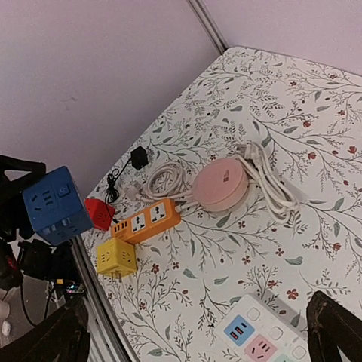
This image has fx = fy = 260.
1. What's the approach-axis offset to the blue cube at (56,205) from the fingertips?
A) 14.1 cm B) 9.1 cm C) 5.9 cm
A
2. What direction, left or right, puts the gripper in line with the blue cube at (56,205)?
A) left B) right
A
